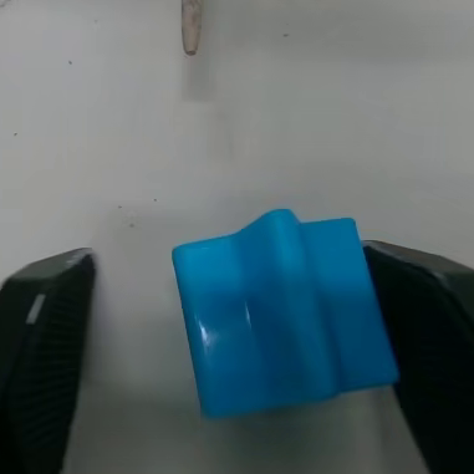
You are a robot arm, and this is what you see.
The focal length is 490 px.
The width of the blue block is 0.033 m.
